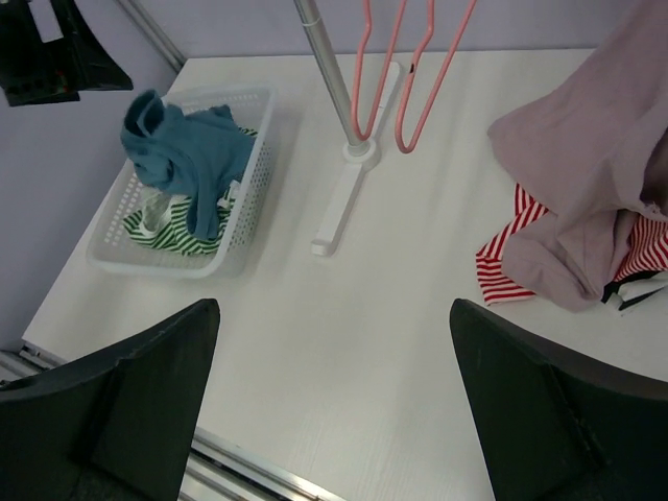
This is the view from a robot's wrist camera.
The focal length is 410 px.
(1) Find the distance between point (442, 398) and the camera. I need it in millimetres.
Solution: 480 millimetres
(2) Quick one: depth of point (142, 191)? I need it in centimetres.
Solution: 71 centimetres
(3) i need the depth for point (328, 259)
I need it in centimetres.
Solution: 61 centimetres
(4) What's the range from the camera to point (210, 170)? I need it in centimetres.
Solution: 62 centimetres
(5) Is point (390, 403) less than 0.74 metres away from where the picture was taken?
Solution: yes
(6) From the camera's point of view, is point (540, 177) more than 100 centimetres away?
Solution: no
